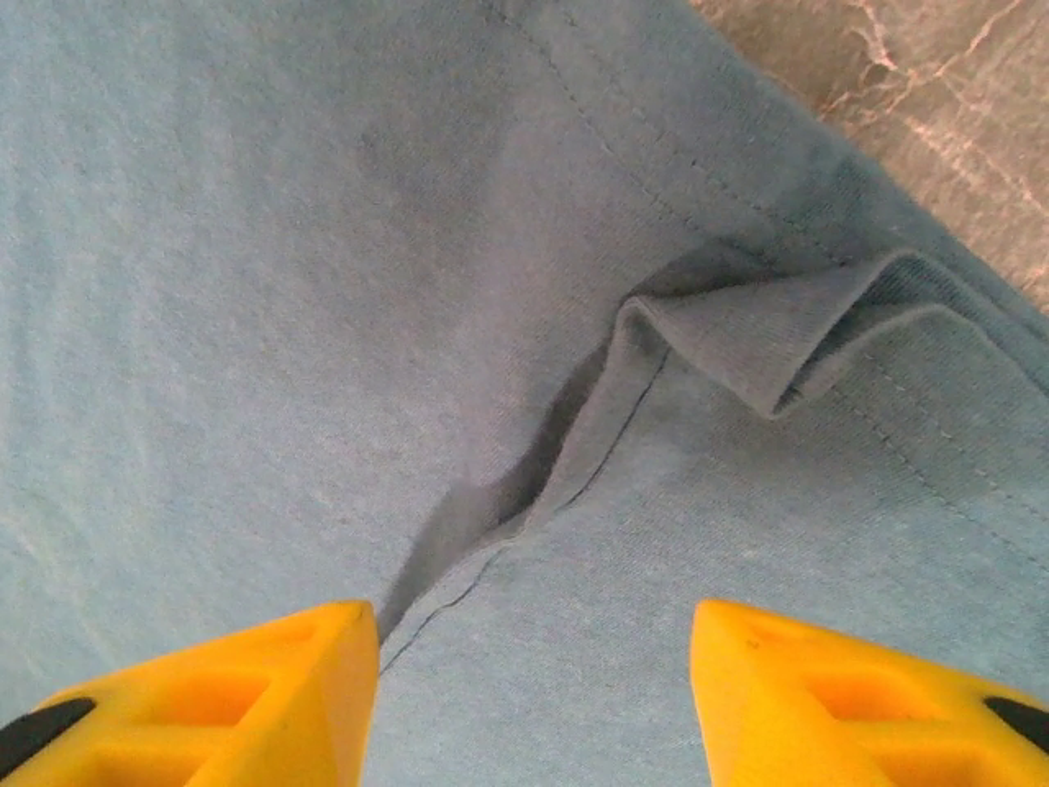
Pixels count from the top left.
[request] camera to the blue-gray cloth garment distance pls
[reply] Approx. 11.4cm.
